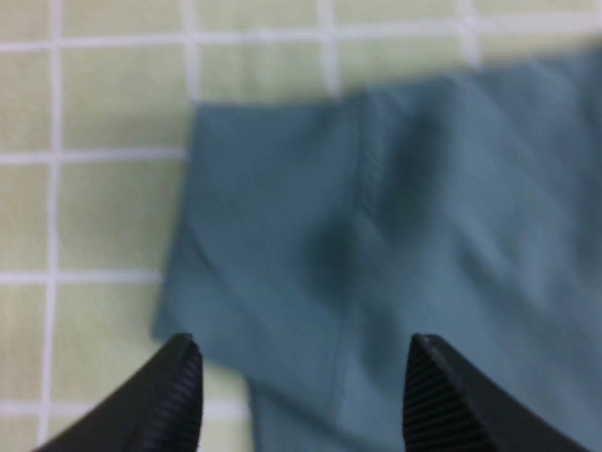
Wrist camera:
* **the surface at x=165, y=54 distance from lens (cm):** 19.7
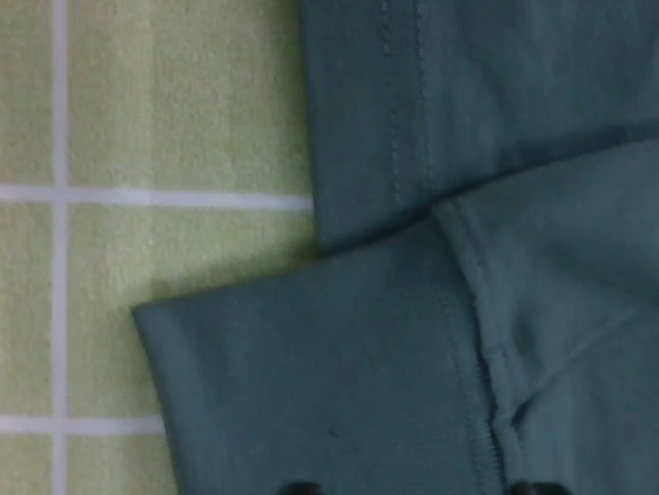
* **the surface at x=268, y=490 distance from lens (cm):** 18.8
